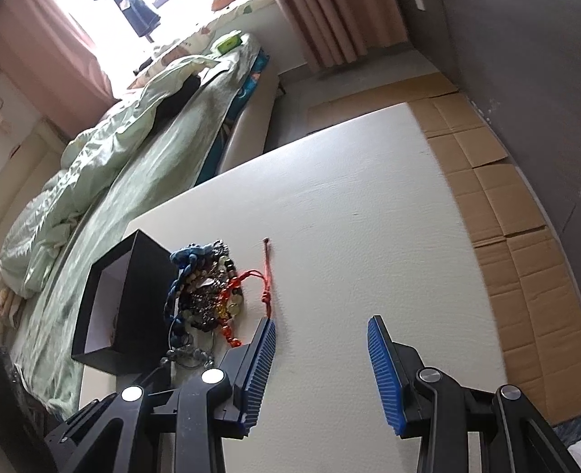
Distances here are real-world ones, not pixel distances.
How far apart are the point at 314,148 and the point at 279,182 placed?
0.05 metres

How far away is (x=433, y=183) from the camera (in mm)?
175

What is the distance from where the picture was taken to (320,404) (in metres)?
0.13

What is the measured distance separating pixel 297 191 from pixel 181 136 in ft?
1.68

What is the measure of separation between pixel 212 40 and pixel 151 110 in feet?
3.54

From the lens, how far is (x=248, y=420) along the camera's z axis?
0.07m

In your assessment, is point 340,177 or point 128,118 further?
point 128,118

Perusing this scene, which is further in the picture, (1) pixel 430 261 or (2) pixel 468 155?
(2) pixel 468 155

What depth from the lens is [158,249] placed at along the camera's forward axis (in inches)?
9.34

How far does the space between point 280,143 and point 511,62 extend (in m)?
0.98

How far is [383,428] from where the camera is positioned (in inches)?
4.22

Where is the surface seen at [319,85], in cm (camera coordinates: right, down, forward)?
(14.3, -84.9, 140.5)

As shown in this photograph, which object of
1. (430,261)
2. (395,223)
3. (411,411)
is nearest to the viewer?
(411,411)

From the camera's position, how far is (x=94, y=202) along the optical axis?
0.68m

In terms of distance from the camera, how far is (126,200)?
50.5 cm

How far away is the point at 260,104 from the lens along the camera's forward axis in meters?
1.12

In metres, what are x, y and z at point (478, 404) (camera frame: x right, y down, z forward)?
(0.056, 0.051, 0.059)

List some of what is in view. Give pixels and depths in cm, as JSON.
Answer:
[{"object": "box", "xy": [137, 299], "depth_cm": 19.8}]
